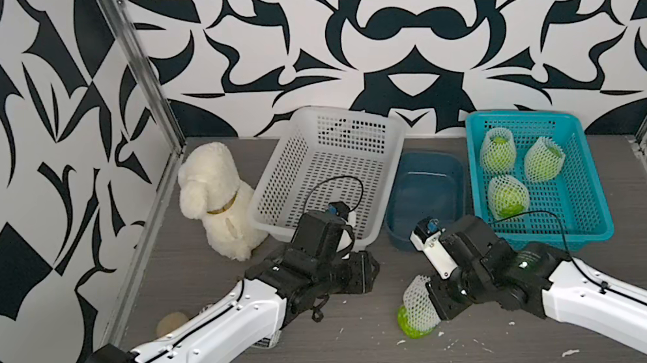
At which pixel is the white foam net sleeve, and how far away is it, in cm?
(498, 151), 110.3 cm
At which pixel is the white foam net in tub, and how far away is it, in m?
(544, 161), 1.097 m
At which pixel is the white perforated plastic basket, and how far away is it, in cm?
(347, 159), 117.4 cm
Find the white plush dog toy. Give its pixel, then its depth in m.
(210, 190), 0.888 m
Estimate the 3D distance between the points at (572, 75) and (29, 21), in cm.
105.9
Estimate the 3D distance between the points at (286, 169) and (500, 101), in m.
0.535
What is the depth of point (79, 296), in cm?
90.2
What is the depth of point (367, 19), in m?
1.027
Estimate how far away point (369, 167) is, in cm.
116.7
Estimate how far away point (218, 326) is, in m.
0.519
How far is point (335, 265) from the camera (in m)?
0.750
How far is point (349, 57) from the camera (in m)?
1.101
